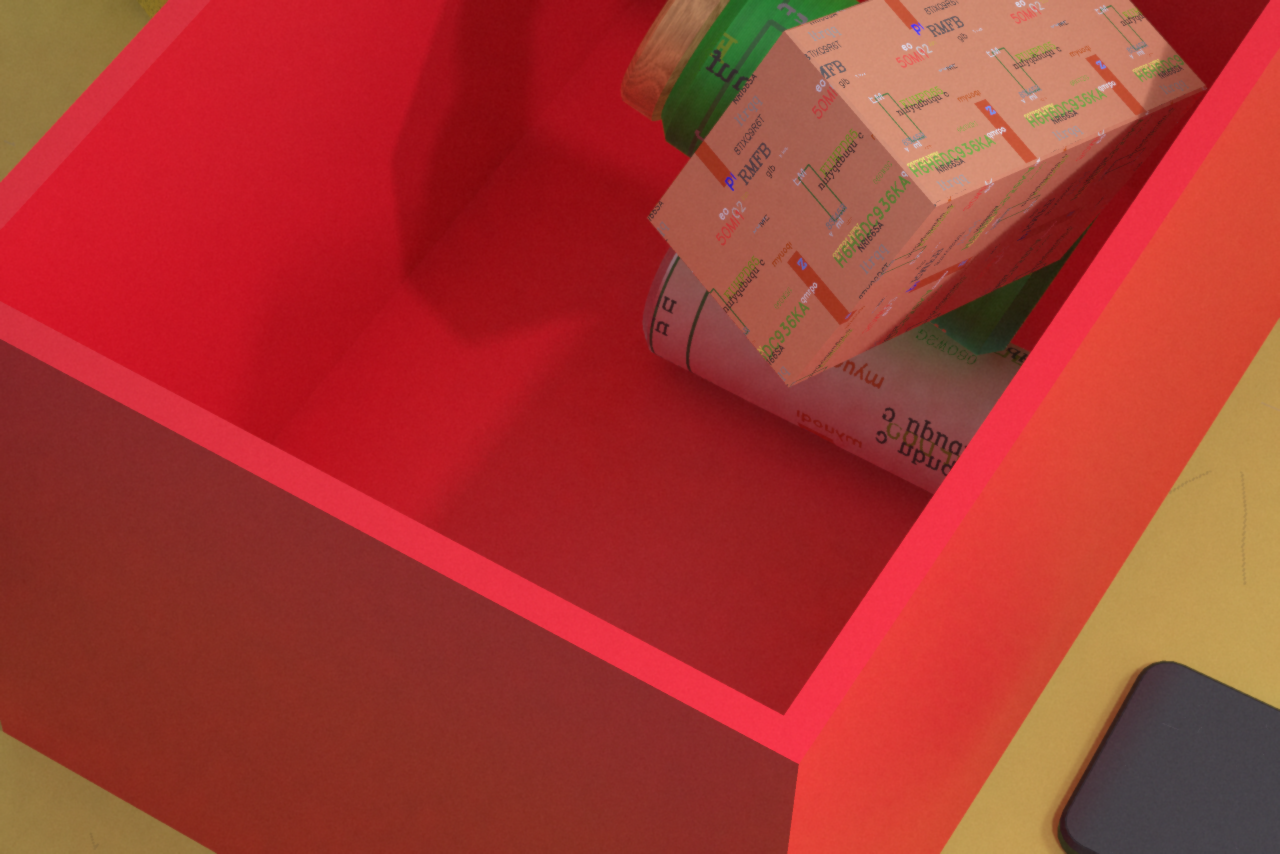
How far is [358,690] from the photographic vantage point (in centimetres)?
94.1

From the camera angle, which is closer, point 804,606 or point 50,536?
point 50,536

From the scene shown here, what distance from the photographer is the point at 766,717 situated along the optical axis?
849mm

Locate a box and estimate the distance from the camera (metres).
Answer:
(915, 164), 0.925 metres

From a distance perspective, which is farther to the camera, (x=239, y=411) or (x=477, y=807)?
(x=239, y=411)

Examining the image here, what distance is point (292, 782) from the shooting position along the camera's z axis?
1006 mm

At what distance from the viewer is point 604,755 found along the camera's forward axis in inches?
35.13

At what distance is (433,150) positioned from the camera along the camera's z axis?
3.819 feet

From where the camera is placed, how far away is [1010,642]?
1022 mm

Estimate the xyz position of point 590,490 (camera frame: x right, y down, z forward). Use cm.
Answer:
(-1.6, 2.0, 114.8)

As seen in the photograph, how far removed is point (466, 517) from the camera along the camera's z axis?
1.140 meters

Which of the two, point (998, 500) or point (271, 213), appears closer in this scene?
point (998, 500)

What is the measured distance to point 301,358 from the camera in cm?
114.5

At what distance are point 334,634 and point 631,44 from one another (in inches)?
15.23

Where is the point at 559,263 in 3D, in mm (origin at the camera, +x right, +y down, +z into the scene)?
(-27, -54, 1200)

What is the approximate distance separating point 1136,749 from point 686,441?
17.6cm

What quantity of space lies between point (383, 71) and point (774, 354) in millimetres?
193

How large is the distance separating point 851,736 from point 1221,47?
0.359 metres
